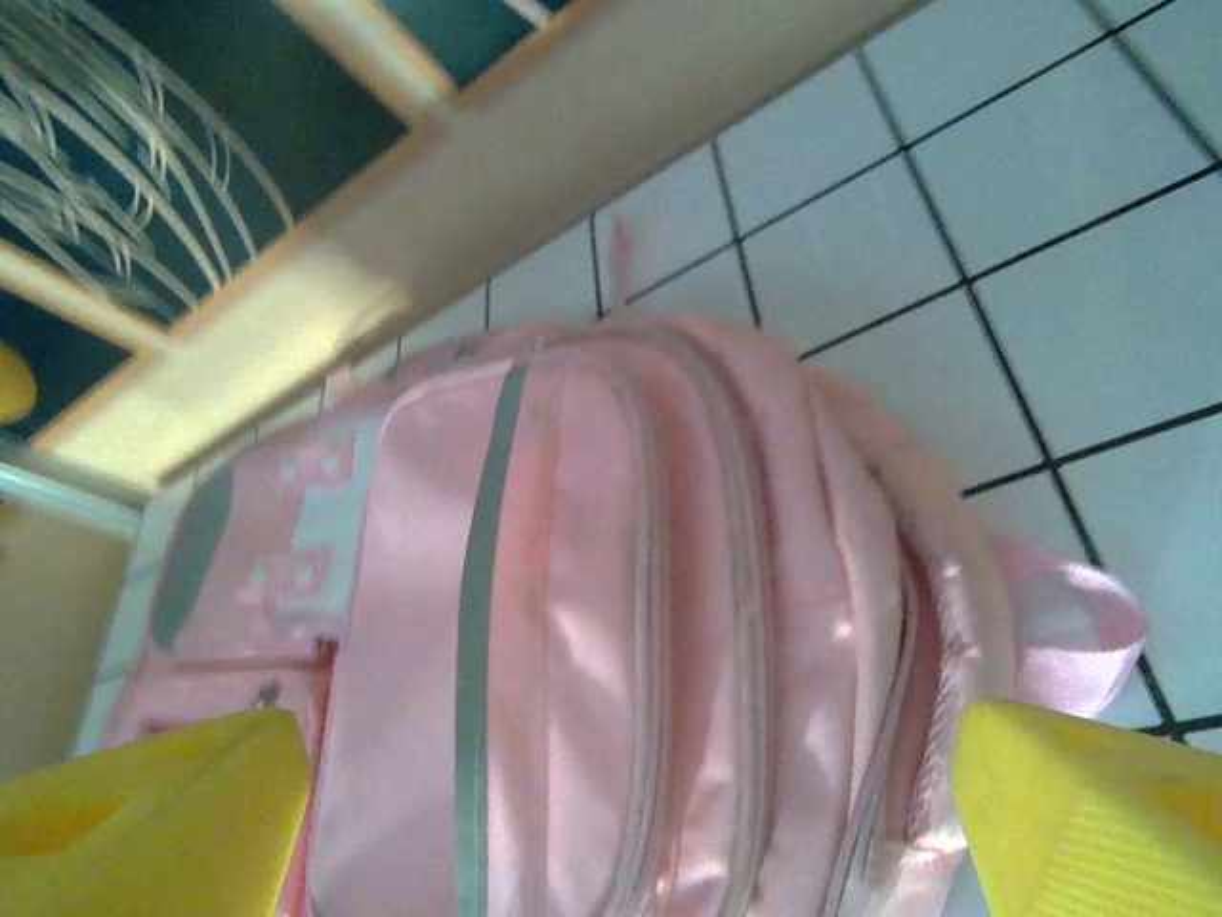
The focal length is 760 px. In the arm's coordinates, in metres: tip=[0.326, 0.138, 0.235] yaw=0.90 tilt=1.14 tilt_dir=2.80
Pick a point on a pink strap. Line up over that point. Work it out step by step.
Pink strap: at (1079, 625)
Where the gripper would land: (1021, 868)
Gap right in the image: about 0.040 m
Gap up in the image: about 0.073 m
Image right, in the arm's axes = (cos(yaw), sin(yaw)) = (cos(0.90), sin(0.90)) = (0.622, 0.783)
Image up, in the arm's axes = (-sin(yaw), cos(yaw)) = (-0.783, 0.622)
Move = gap right * image right + gap up * image up = 0.040 * (0.622, 0.783) + 0.073 * (-0.783, 0.622) = (-0.032, 0.077) m
New position = tip + move = (0.326, 0.138) + (-0.032, 0.077) = (0.294, 0.215) m
Length of the move = sqrt((-0.032)^2 + 0.077^2) = 0.083 m
Lined up before moving (within 0.02 m)? 0.083 >= 0.02, so no
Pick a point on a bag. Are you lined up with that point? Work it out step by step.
Bag: at (663, 610)
Where the gripper would land: (1021, 868)
Gap right in the image: about -0.064 m
Gap up in the image: about 0.069 m
Image right, in the arm's axes = (cos(yaw), sin(yaw)) = (cos(0.90), sin(0.90)) = (0.622, 0.783)
Image up, in the arm's axes = (-sin(yaw), cos(yaw)) = (-0.783, 0.622)
Move = gap right * image right + gap up * image up = -0.064 * (0.622, 0.783) + 0.069 * (-0.783, 0.622) = (-0.094, -0.007) m
New position = tip + move = (0.326, 0.138) + (-0.094, -0.007) = (0.232, 0.131) m
Length of the move = sqrt((-0.094)^2 + (-0.007)^2) = 0.094 m
Lined up (within 0.02 m)? 0.094 >= 0.02, so no
